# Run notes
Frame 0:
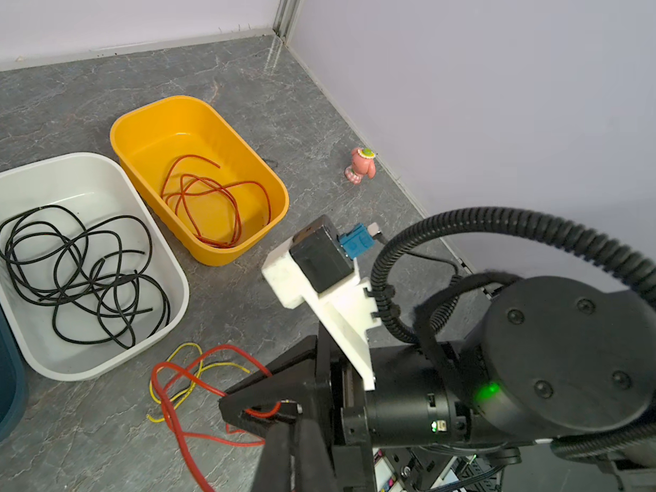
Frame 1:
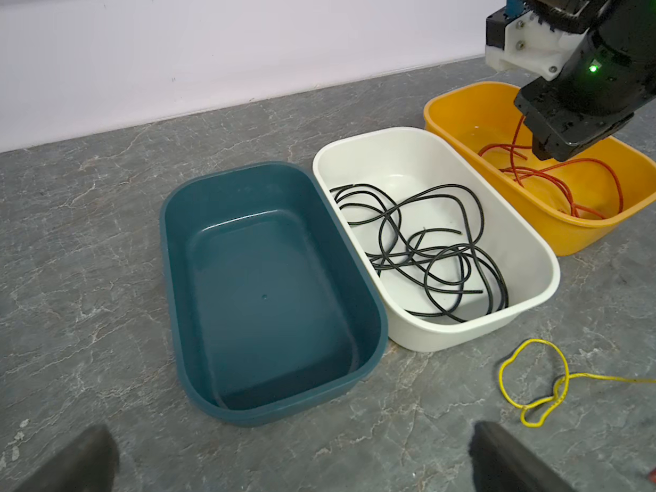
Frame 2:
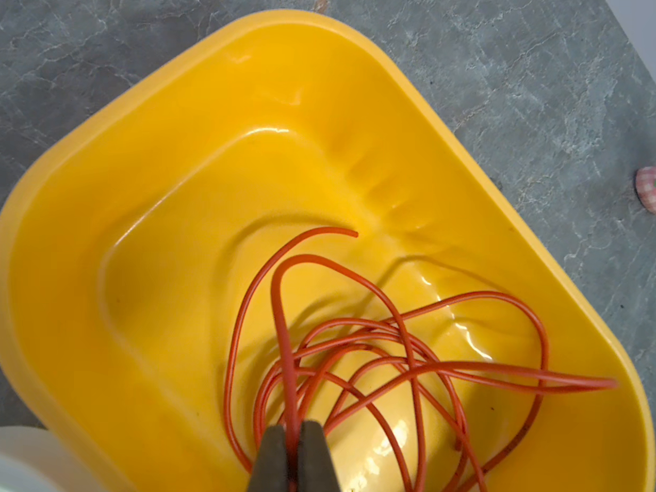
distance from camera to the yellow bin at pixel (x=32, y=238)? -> 9.4 centimeters
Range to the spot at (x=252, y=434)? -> 16.4 centimeters
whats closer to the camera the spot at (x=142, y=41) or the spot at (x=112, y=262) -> the spot at (x=112, y=262)
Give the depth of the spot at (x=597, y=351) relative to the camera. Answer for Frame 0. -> 15.1 centimeters
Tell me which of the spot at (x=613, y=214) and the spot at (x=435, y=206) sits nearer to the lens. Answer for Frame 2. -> the spot at (x=435, y=206)
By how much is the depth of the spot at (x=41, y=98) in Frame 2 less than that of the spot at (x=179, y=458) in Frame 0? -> 22.0 centimeters
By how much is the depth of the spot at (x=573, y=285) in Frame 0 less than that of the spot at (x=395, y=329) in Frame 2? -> 2.6 centimeters
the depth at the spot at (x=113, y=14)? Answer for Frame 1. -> 46.8 centimeters
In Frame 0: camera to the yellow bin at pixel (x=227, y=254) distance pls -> 44.3 centimeters
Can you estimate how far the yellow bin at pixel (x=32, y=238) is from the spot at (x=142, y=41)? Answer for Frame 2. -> 12.7 centimeters
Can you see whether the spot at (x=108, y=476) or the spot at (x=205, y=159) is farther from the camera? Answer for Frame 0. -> the spot at (x=205, y=159)
